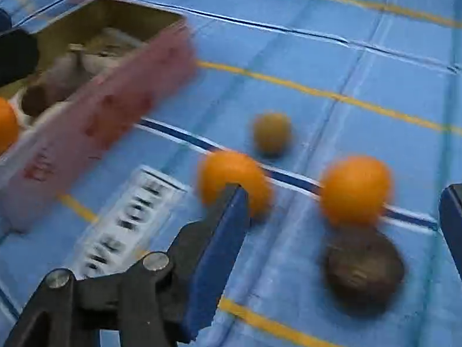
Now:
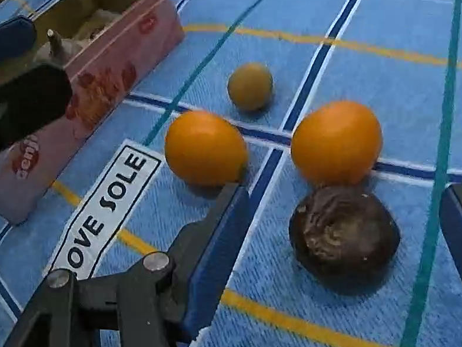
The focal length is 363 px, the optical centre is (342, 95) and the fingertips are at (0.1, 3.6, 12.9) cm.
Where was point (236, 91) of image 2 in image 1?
[258, 134]
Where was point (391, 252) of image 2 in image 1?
[396, 282]
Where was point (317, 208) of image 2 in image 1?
[331, 242]
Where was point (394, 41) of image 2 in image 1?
[396, 103]
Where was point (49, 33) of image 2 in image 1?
[73, 48]
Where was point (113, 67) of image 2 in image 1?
[134, 93]
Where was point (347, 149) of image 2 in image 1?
[359, 192]
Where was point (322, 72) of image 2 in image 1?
[331, 124]
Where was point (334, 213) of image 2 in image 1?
[346, 246]
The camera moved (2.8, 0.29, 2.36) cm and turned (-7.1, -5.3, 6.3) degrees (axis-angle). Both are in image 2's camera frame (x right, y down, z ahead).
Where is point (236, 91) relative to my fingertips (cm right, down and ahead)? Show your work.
In image 1: (258, 134)
Lens distortion: small
With the camera's turn undone = (258, 134) rotated by (7.1, 5.3, -6.3) degrees = (295, 96)
Parallax in x = 295 − 236 = 59 px
Pixels from centre = 295 − 342 = -47 px
Depth = (focal length × move right − pixels from centre × move ahead) ÷ parallax = (363 × 2.8 − (-47) × 2.36) ÷ 59 = (1016.4 − (-110.92)) ÷ 59 = 1127.32 ÷ 59 = 19.1 cm
Right of the camera ≈ -5.8 cm
Down from the camera ≈ -0.2 cm
Offset = (right, down, depth) − fingertips = (-5.8, -0.2, 19.1) − (0.1, 3.6, 12.9) = (-5.9, -3.8, 6.2) cm
Is that point where the fingertips would close? no
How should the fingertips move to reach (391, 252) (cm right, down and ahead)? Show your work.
In image 1: (396, 282)
Lens distortion: too large to triangulate
Depth ≈ 11.8 cm
Right of the camera ≈ 1.7 cm
Down from the camera ≈ 5.5 cm
Offset = (right, down, depth) − fingertips = (1.7, 5.5, 11.8) − (0.1, 3.6, 12.9) = (1.6, 1.9, -1.1) cm
Is that point where the fingertips would close? maybe
